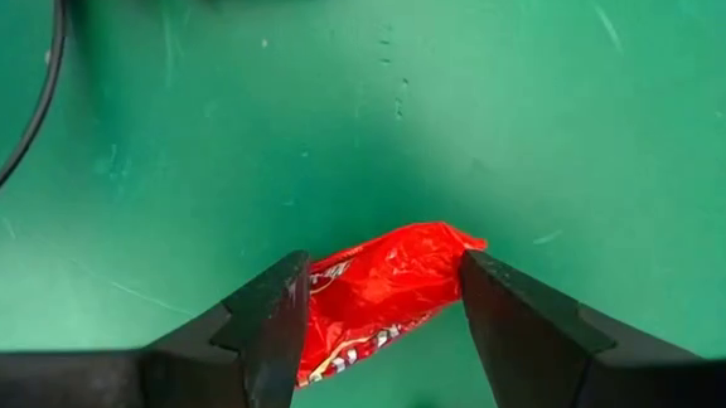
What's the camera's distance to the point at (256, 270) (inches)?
4.7 in
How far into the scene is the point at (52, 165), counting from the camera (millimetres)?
119 mm
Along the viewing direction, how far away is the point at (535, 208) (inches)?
4.5 in
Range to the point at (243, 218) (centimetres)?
11.8 cm
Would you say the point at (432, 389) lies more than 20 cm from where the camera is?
no
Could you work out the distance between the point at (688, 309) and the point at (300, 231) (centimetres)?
11.1 cm
